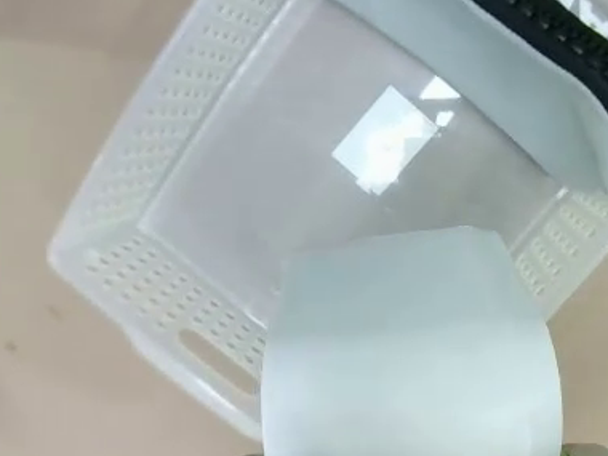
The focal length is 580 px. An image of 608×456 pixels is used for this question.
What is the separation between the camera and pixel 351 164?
319 millimetres

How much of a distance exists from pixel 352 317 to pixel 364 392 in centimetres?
1.4

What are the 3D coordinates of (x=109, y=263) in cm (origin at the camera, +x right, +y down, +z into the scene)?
(-10.7, 1.9, 30.8)

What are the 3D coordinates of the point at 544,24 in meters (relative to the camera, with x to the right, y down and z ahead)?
(0.089, -0.077, 0.195)

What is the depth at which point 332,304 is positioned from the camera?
0.327ft

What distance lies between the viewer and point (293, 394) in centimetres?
8.7

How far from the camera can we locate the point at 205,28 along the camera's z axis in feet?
0.858

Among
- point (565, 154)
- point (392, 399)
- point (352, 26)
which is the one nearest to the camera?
point (392, 399)

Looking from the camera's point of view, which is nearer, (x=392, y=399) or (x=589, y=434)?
(x=392, y=399)

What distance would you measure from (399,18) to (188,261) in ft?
0.625

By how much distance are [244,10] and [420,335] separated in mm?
232

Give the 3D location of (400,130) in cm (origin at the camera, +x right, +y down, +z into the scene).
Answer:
(5.2, -5.3, 31.0)

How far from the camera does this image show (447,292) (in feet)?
0.320

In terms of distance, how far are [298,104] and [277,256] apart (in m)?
0.089

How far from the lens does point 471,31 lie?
227 millimetres

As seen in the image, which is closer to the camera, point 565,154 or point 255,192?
point 565,154

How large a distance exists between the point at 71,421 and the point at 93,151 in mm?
206

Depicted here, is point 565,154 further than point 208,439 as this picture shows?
No

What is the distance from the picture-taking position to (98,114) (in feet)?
1.139

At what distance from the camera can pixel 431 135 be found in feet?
1.005

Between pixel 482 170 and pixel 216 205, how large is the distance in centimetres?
15.4

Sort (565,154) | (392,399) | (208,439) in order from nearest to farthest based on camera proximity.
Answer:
(392,399) < (565,154) < (208,439)

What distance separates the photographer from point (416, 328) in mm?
89
